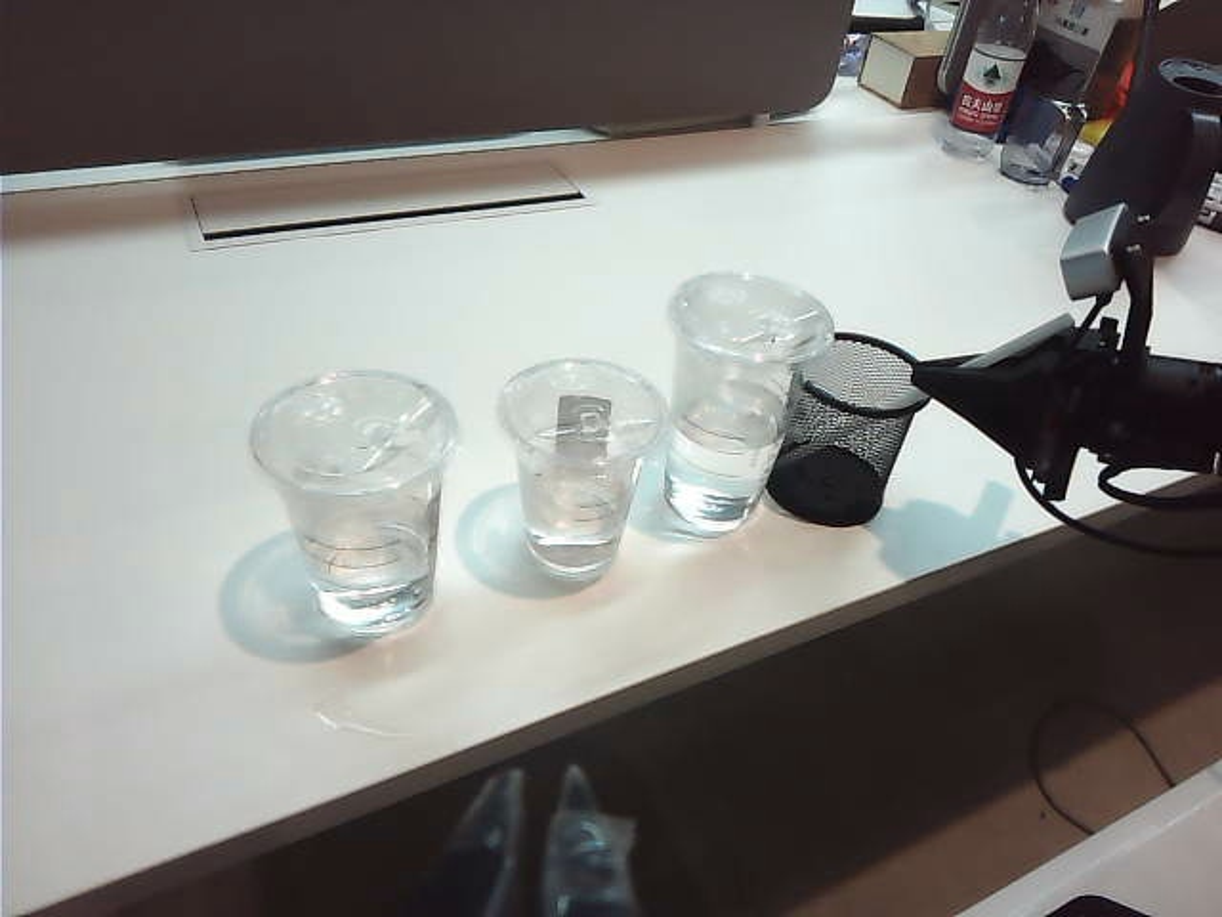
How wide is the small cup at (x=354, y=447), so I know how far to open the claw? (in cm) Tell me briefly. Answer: Width-wise, the small cup at (x=354, y=447) comes in at 8 cm.
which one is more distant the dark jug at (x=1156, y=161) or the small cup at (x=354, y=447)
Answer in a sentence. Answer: In this photo, of the dark jug at (x=1156, y=161) and the small cup at (x=354, y=447), the more distant one is the dark jug.
